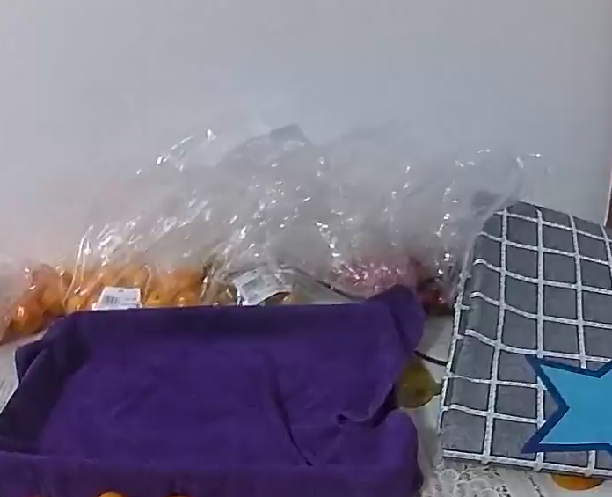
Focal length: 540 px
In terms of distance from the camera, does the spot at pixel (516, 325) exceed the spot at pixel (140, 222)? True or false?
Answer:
False
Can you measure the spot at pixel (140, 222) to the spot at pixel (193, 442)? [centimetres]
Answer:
29.7
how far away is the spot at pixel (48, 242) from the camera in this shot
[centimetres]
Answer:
66.2
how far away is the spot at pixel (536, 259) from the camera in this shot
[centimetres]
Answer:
50.8
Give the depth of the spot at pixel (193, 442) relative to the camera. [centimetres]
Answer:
40.0
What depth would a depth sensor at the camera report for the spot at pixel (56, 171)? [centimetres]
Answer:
62.7
